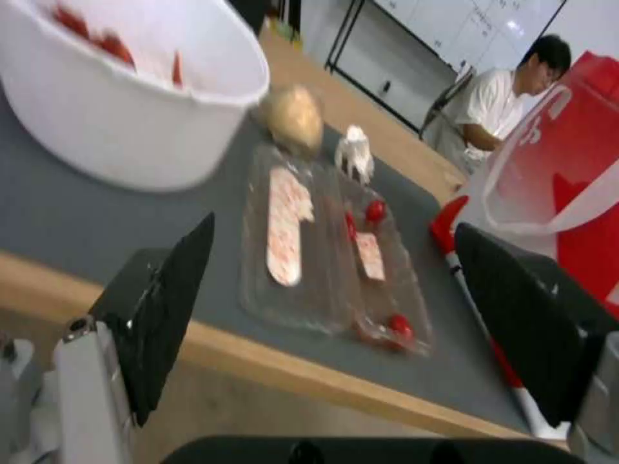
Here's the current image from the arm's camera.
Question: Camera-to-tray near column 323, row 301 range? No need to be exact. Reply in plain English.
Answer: Judging by eye, the tray near column 323, row 301 is 31 cm from the camera.

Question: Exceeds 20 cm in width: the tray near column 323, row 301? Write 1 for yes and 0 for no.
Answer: 0

